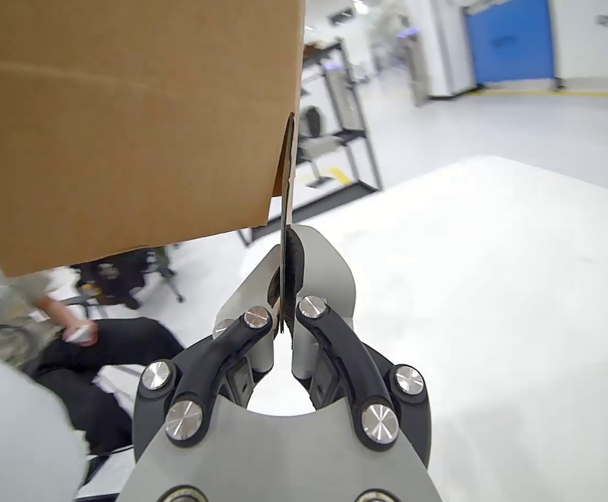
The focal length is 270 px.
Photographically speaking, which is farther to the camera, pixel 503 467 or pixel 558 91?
pixel 558 91

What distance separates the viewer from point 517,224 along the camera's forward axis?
1.187 ft

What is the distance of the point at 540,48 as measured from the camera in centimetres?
273.9

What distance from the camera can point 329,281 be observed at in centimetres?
9.7

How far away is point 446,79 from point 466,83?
0.340 metres

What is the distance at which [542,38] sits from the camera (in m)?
2.655

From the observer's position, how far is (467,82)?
12.466 feet

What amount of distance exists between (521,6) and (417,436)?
15.150ft

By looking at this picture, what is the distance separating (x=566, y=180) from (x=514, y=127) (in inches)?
111.90

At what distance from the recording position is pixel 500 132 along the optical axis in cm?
248.2

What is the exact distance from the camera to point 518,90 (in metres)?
3.298

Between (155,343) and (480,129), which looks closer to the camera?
(155,343)

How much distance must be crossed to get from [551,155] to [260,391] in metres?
2.534

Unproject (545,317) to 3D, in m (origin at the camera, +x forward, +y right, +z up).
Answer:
(0.251, 0.229, -0.064)

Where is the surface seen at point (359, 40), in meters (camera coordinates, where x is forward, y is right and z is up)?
(4.018, 0.860, 3.402)

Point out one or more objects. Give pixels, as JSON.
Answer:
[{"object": "carton", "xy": [119, 93]}]

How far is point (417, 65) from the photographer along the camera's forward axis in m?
3.985

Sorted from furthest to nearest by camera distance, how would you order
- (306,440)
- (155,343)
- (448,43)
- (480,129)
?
(448,43) → (480,129) → (155,343) → (306,440)
